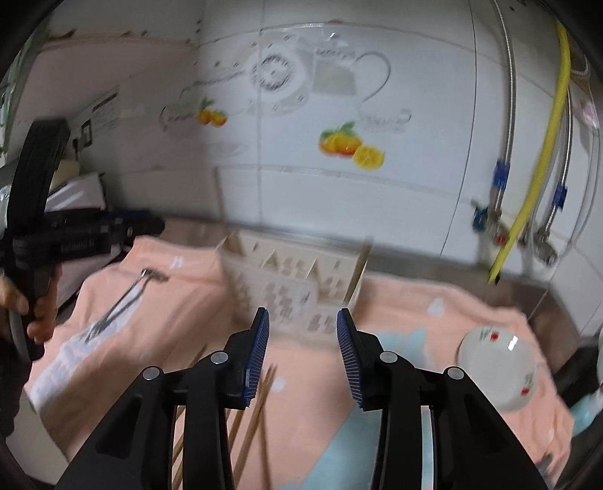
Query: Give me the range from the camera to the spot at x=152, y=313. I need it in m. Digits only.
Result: 0.366
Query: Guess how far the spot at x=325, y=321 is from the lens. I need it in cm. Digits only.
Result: 29.6
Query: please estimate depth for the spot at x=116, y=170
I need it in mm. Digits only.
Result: 457
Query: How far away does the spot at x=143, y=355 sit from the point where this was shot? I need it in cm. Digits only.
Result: 29.0
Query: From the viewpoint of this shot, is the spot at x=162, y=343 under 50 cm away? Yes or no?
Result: Yes
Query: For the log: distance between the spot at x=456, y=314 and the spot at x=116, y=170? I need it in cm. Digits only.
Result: 87.5
